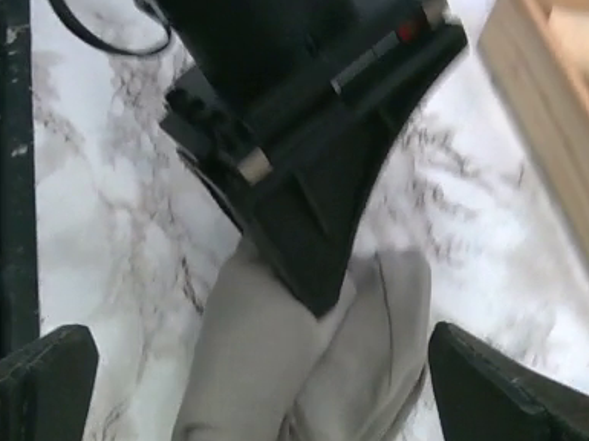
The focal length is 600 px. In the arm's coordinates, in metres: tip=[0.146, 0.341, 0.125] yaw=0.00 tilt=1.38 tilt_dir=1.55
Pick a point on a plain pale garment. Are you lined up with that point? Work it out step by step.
Plain pale garment: pixel (299, 398)
Spot straight below the gripper: (245, 421)
Offset right in the picture ≈ 0.024 m
Offset up in the picture ≈ 0.018 m
Picture right, in the arm's axes = (cos(yaw), sin(yaw)) = (cos(0.00), sin(0.00)) = (1.000, 0.000)
Picture up, in the arm's axes = (-sin(yaw), cos(yaw)) = (0.000, 1.000)
Move = offset right × picture right + offset up × picture up = 0.024 × (1.000, 0.000) + 0.018 × (0.000, 1.000) = (0.024, 0.018) m
Goal = tip + move = (0.146, 0.341) + (0.024, 0.018) = (0.170, 0.359) m
Length of the move = √(0.024² + 0.018²) = 0.030 m
Lined up (within 0.02 m)? 0.030 ≥ 0.02, so no
